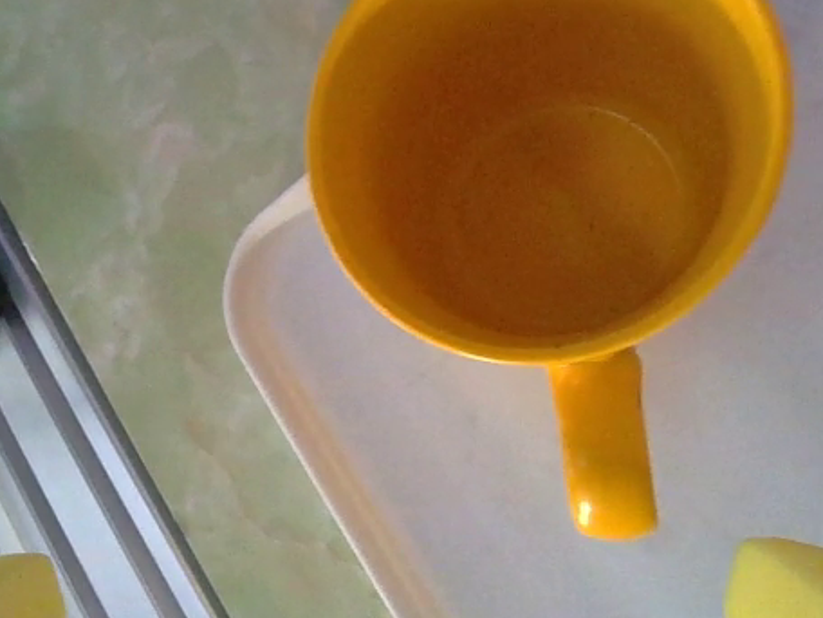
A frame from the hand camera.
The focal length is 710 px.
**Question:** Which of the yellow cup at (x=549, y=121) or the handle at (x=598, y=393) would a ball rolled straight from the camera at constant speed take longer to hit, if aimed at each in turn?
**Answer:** the yellow cup

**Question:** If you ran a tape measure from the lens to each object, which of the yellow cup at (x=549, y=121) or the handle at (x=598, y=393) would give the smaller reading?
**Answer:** the handle

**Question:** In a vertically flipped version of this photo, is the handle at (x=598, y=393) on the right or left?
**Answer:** right

